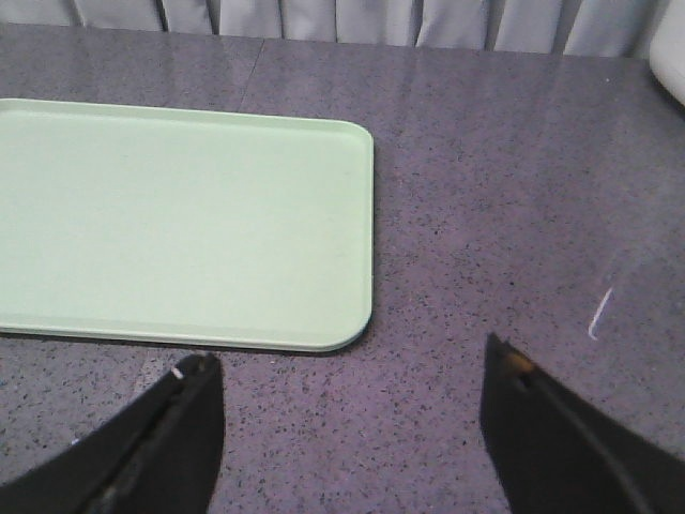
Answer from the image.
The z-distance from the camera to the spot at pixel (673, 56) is 55 centimetres.
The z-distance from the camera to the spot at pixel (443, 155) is 49 centimetres.
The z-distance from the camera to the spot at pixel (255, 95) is 56 centimetres.
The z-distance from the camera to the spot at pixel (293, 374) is 31 centimetres.
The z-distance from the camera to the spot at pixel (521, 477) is 9 centimetres.
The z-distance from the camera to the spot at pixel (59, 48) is 62 centimetres.
